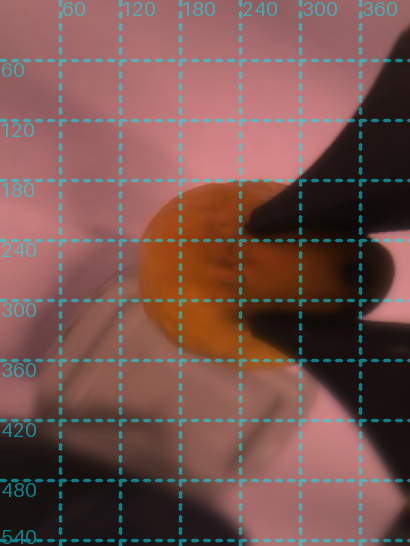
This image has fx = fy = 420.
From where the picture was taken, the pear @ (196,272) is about 0.117 m away.
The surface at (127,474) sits 0.311 m from the camera.
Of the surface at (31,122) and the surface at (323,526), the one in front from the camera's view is the surface at (31,122).
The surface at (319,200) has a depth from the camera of 0.082 m.
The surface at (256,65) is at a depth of 0.273 m.
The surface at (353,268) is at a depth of 0.097 m.
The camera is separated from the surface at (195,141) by 0.280 m.
